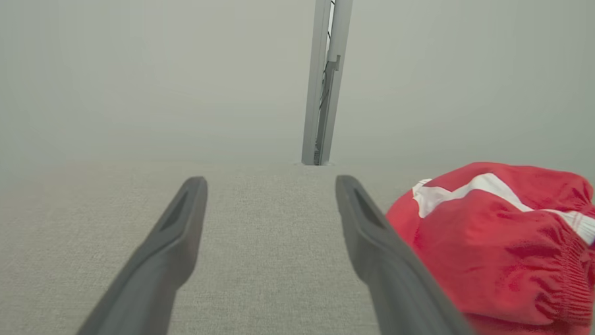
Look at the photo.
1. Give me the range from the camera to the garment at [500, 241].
0.229 m
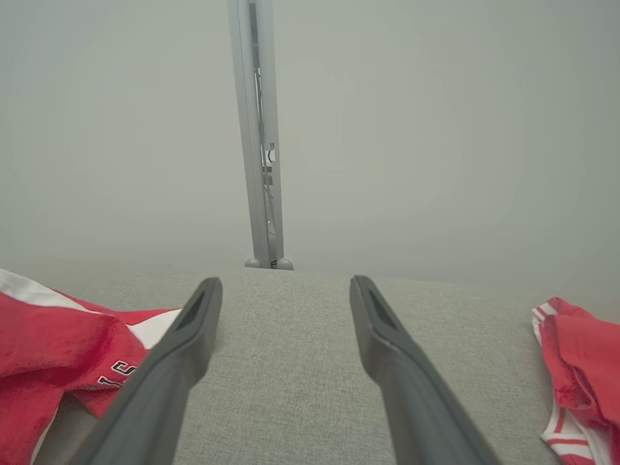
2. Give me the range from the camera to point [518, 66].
0.550 m
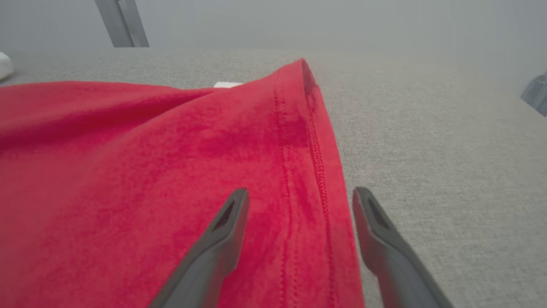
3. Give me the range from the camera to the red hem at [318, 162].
0.140 m
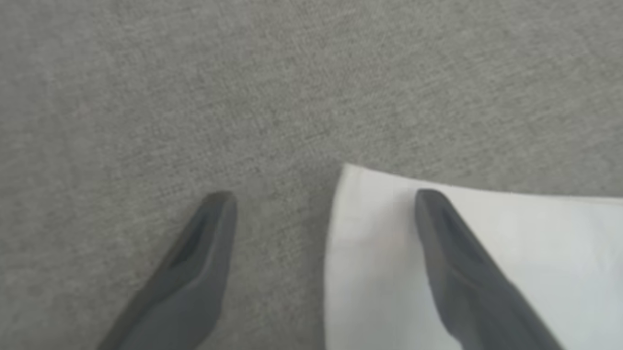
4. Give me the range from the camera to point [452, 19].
0.133 m
